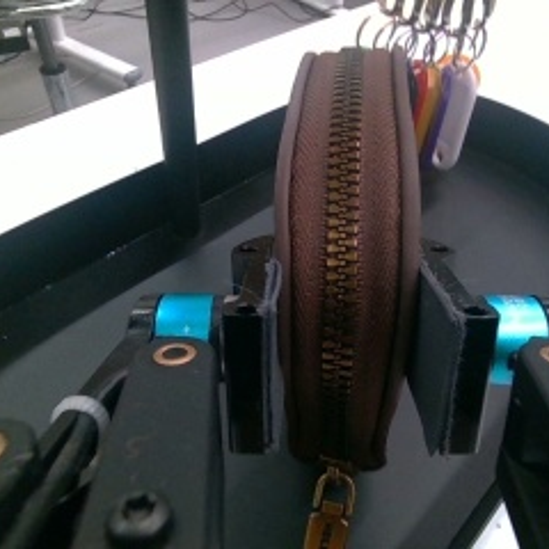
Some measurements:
What width must the gripper clear to close on the brown zip pouch? 2.6 centimeters.
What's the camera's distance to the brown zip pouch? 9.2 centimeters.
Actual length of the brown zip pouch, please. 9.0 centimeters.
